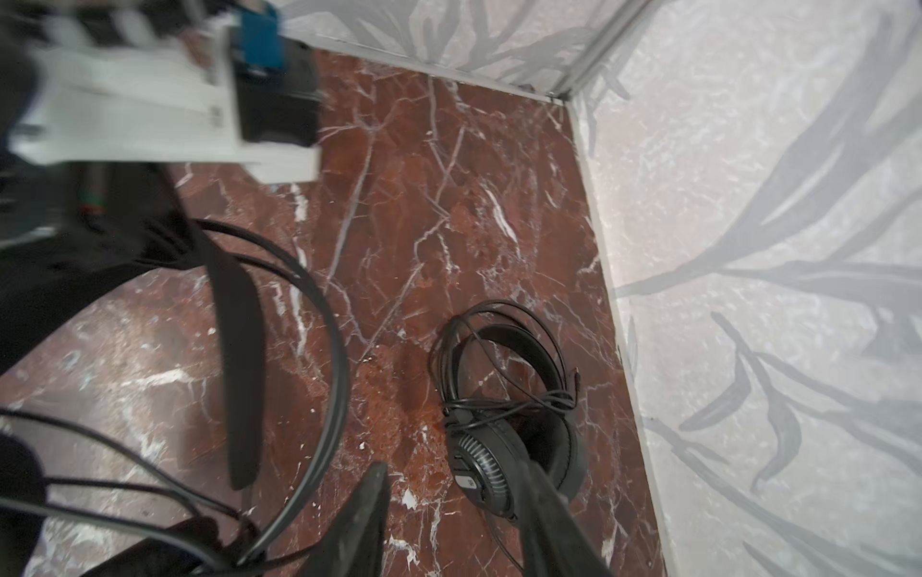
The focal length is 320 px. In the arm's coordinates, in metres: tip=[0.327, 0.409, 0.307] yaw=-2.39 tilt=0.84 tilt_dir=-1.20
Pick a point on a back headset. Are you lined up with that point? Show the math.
Back headset: pixel (501, 433)
Going straight down, the gripper lands at: (344, 418)
Error right in the picture ≈ 0.141 m
Error up in the picture ≈ -0.012 m
Picture right, in the arm's axes = (cos(yaw), sin(yaw)) = (cos(-2.39), sin(-2.39)) = (-0.731, -0.683)
Picture up, in the arm's axes = (-sin(yaw), cos(yaw)) = (0.683, -0.731)
Move = error right × picture right + error up × picture up = 0.141 × (-0.731, -0.683) + (-0.012) × (0.683, -0.731) = (-0.111, -0.088) m
Goal = tip + move = (0.327, 0.409) + (-0.111, -0.088) = (0.216, 0.321) m
Length of the move = √((-0.111)² + (-0.088)²) = 0.142 m
Lined up (within 0.02 m)? 0.142 ≥ 0.02, so no
